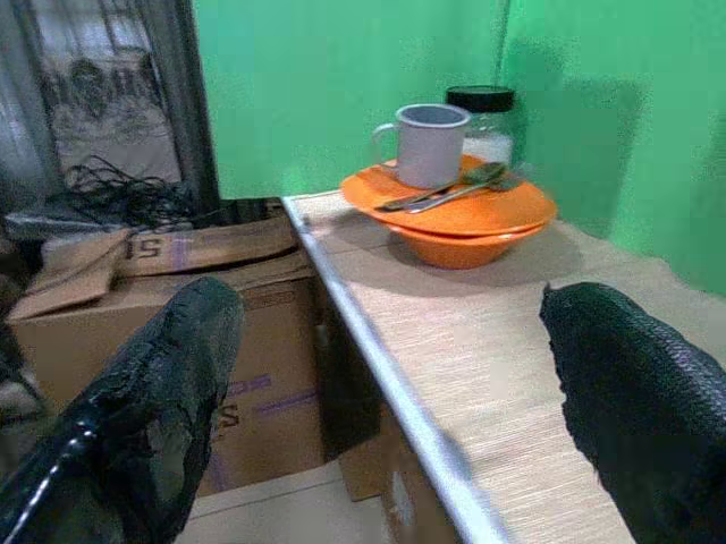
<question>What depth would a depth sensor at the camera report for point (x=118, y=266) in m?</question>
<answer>roughly 0.873 metres</answer>
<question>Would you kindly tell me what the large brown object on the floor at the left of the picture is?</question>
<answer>It is a cardboard box.</answer>
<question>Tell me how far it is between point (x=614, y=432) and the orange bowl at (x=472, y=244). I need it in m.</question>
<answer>roughly 0.344 metres</answer>
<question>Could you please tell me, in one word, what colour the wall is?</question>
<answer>Green.</answer>
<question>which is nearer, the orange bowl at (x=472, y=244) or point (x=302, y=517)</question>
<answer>the orange bowl at (x=472, y=244)</answer>
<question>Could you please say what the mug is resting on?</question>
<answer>The mug is resting on an orange dish.</answer>
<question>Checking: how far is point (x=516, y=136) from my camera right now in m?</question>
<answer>roughly 0.649 metres</answer>
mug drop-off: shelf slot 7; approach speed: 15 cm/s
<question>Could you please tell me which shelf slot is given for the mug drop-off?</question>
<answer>The mug drop-off is shelf slot 7.</answer>
